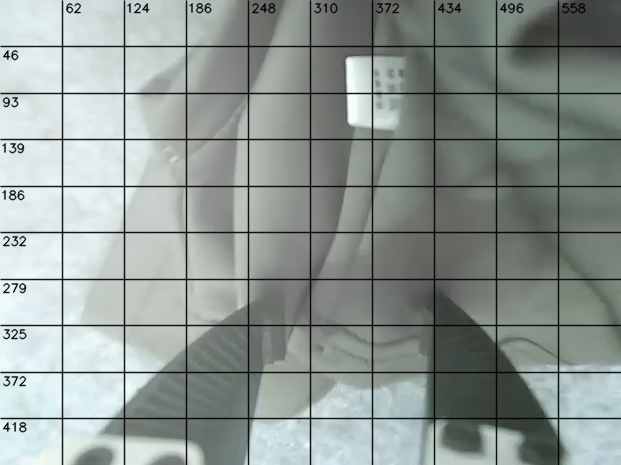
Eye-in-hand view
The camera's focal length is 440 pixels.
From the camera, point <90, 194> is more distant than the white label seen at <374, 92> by 2.5 cm.
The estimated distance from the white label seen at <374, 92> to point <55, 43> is 9.2 cm.
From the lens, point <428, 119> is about 12.5 cm away.
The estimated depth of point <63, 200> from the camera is 14.5 cm.
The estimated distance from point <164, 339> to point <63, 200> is 6.3 cm.
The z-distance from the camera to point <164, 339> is 17.1 cm.
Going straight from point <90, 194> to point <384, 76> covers 10.0 cm.
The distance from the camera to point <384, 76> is 12.0 cm.
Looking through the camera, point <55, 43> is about 12.5 cm away.
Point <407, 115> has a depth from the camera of 12.3 cm.
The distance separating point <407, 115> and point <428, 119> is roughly 0.7 cm.
